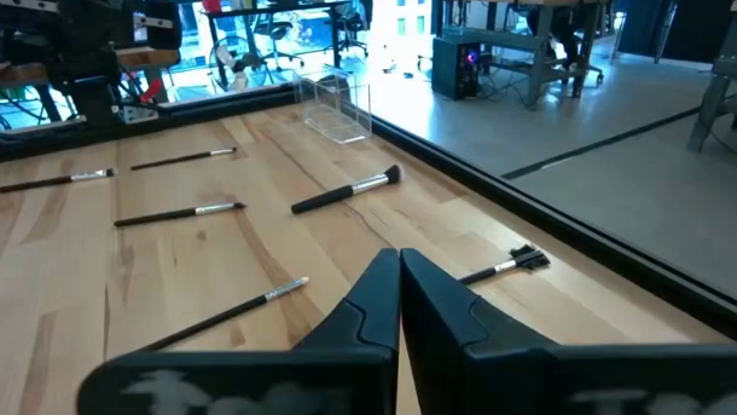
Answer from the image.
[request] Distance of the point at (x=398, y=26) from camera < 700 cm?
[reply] Yes.
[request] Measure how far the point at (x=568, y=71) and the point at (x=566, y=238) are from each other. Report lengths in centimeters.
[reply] 338.6 cm.
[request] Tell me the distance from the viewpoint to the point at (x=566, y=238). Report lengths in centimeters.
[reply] 34.4 cm.
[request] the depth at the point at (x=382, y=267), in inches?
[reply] 3.6 in.
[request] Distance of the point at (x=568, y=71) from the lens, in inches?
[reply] 125.2 in.
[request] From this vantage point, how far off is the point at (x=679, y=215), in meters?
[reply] 1.784 m.
